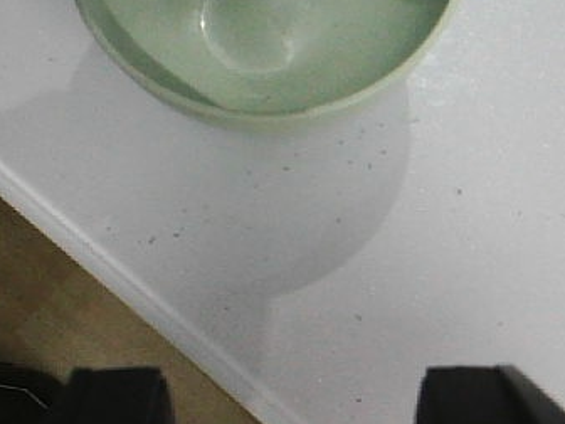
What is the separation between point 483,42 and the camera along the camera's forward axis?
338 mm

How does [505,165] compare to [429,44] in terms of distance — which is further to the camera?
[505,165]

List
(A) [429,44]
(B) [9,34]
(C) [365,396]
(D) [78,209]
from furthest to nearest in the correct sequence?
(B) [9,34]
(D) [78,209]
(C) [365,396]
(A) [429,44]

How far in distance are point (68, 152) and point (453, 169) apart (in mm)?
150

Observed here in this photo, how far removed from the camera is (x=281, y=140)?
32.5 cm

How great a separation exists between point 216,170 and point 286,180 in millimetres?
28

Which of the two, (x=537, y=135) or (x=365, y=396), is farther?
(x=537, y=135)

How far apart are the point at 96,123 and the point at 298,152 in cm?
8.0

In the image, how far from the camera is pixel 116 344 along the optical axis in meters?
1.165

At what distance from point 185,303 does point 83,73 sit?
0.340ft

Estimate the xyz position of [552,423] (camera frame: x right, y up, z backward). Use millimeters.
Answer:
(30, -24, -94)

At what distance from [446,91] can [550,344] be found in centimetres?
10.5

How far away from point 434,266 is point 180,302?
95 mm

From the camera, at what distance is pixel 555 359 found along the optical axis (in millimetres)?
300

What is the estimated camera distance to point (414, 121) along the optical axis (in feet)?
1.074

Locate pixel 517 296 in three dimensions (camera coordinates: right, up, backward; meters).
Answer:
(0.086, -0.031, -0.307)

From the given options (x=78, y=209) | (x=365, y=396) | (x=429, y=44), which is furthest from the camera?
(x=78, y=209)

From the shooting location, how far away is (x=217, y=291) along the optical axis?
0.306 metres

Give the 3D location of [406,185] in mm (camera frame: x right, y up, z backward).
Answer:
(48, 10, -319)

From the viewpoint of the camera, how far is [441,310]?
1.001 ft

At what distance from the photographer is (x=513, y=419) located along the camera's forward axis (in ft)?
0.327

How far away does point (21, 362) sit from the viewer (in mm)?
1158
